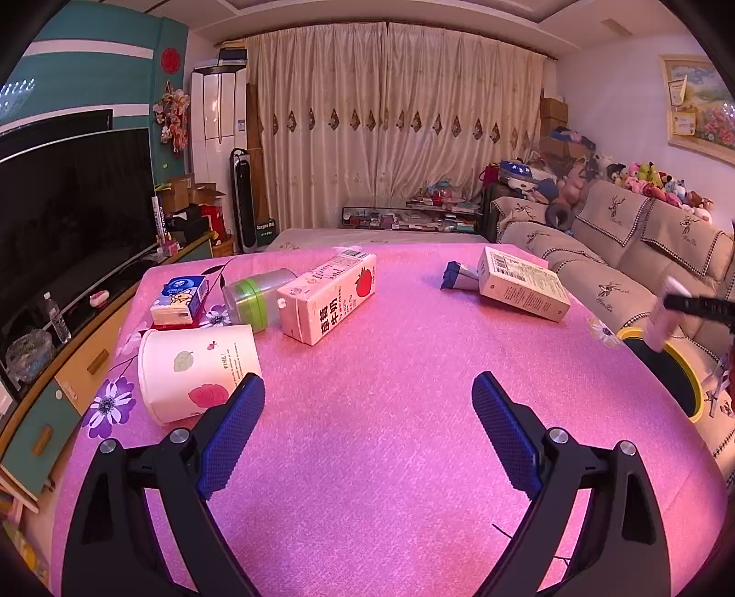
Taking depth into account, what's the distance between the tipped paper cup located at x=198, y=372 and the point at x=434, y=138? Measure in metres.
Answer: Close to 2.772 metres.
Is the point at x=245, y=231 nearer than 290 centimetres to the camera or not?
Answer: Yes
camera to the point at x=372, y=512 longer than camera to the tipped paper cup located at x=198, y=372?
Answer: No
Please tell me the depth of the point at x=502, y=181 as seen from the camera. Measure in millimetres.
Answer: Looks like 2047 millimetres.
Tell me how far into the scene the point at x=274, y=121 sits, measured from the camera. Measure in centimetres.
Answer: It's 218.9 centimetres away.
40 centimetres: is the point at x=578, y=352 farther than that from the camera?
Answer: No
